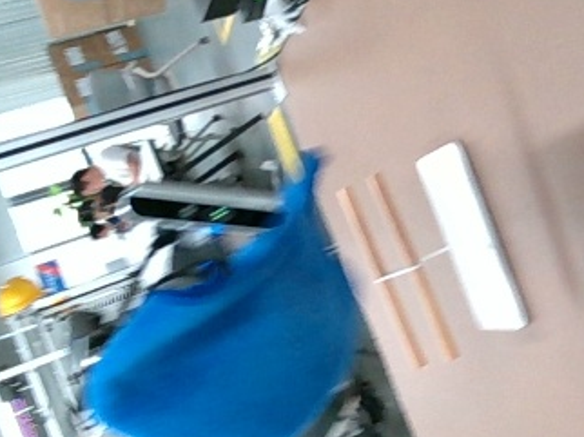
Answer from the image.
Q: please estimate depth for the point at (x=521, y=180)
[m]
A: 0.723 m from the camera.
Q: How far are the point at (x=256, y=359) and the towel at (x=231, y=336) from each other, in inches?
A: About 0.7 in apart.
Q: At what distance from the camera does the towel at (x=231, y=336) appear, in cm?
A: Roughly 36.1 cm.
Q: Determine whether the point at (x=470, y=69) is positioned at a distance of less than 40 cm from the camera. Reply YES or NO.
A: NO
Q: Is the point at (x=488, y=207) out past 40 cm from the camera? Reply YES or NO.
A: YES
